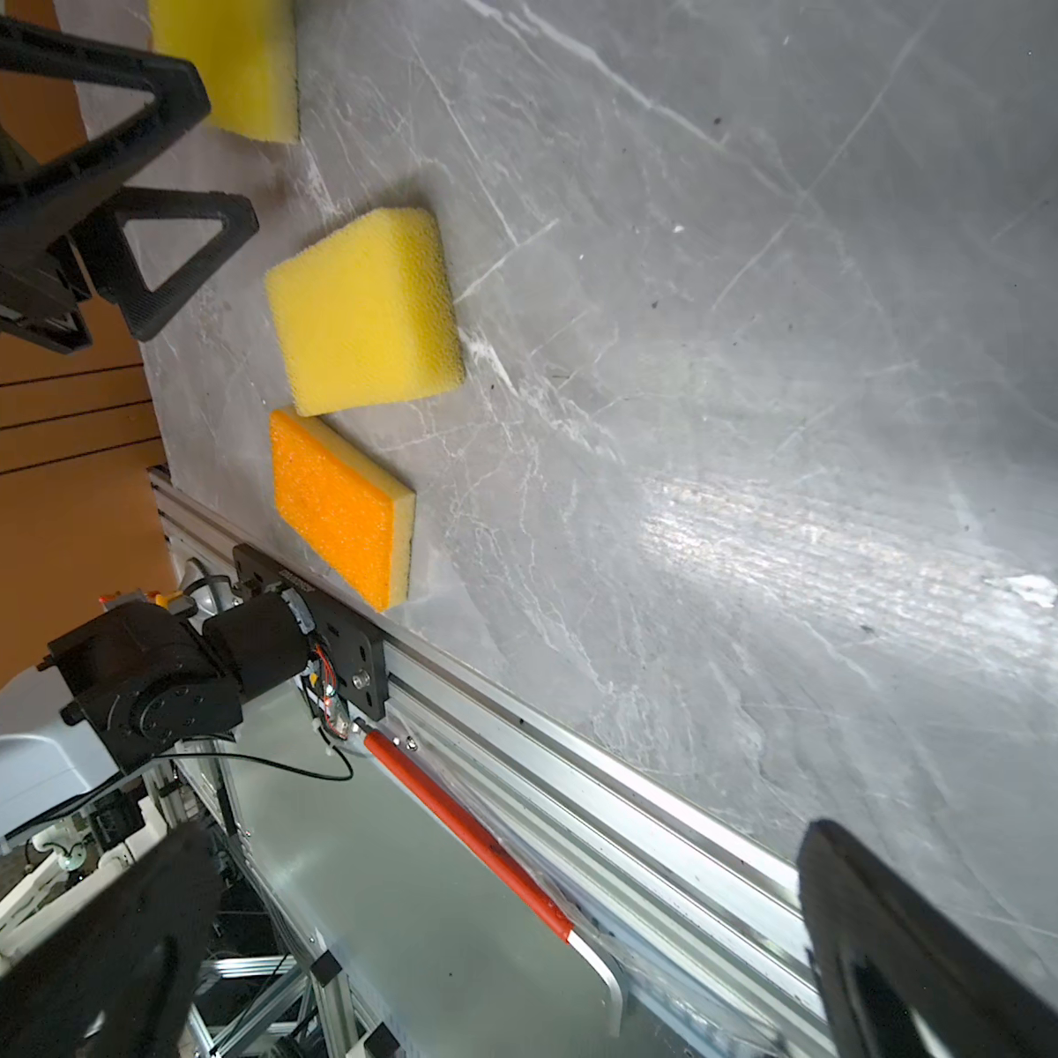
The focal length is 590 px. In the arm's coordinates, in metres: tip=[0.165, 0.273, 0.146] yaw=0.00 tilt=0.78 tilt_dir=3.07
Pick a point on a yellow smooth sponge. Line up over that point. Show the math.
Yellow smooth sponge: at (234, 38)
Where the gripper would land: (803, 554)
Offset right in the image ≈ -0.275 m
Offset up in the image ≈ 0.161 m
Image right, in the arm's axes = (cos(yaw), sin(yaw)) = (cos(0.00), sin(0.00)) = (1.000, 0.000)
Image up, in the arm's axes = (-sin(yaw), cos(yaw)) = (0.000, 1.000)
Move = offset right * image right + offset up * image up = -0.275 * (1.000, 0.000) + 0.161 * (0.000, 1.000) = (-0.275, 0.161) m
Goal = tip + move = (0.165, 0.273) + (-0.275, 0.161) = (-0.110, 0.434) m
Distance to move = sqrt((-0.275)^2 + 0.161^2) = 0.319 m
Lined up already (within 0.02 m)? 0.319 >= 0.02, so no
